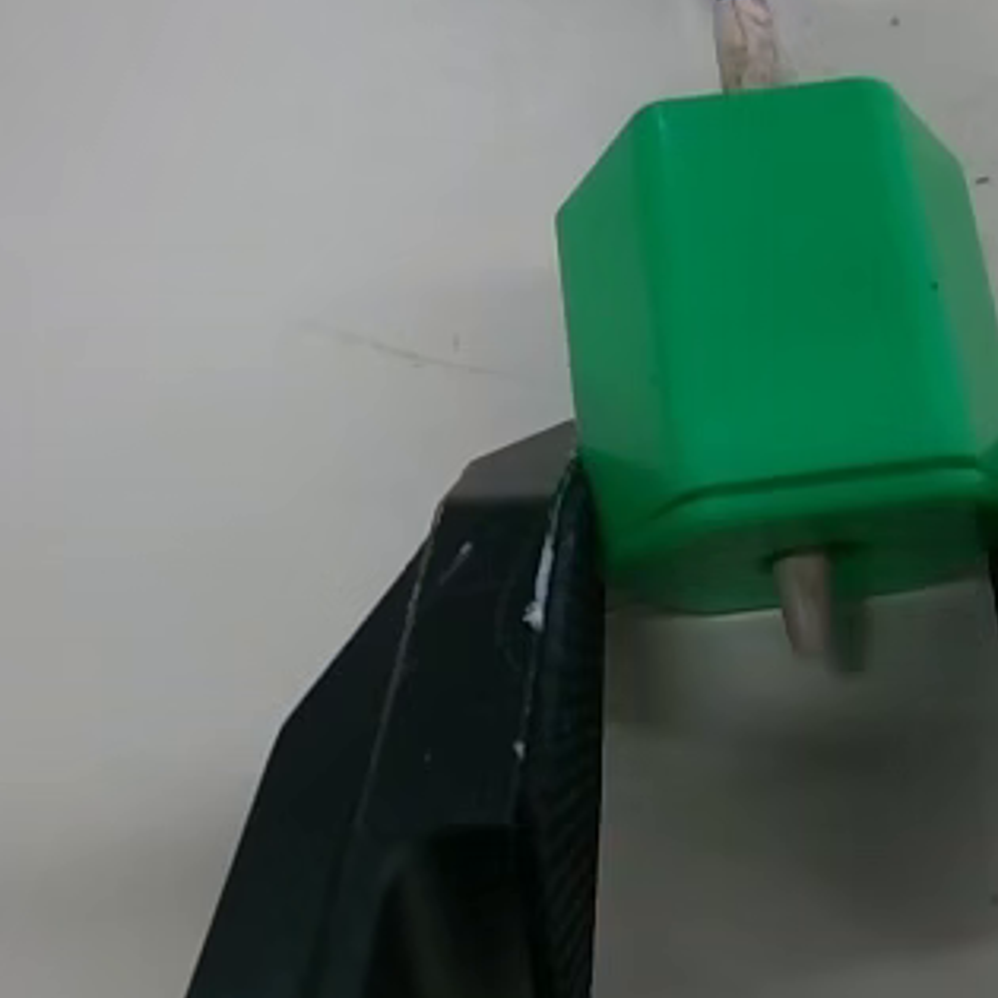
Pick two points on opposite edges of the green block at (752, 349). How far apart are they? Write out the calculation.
True size ~ 3.0 cm
Opposite edges: (571, 371), (995, 320)
Apparent size = sqrt((995 - 571)**2 + (371 - 320)**2) = 427 px
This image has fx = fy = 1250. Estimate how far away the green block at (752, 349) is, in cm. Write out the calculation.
Distance from the camera = focal length * true size / apparent size = 1250 * 3.0 / 427 = 8.8 cm
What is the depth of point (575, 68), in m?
0.117
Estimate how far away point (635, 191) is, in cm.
8.5
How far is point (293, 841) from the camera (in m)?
0.060
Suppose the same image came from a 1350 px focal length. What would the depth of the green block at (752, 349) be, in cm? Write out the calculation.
Distance from the camera = focal length * true size / apparent size = 1350 * 3.0 / 427 = 9.5 cm
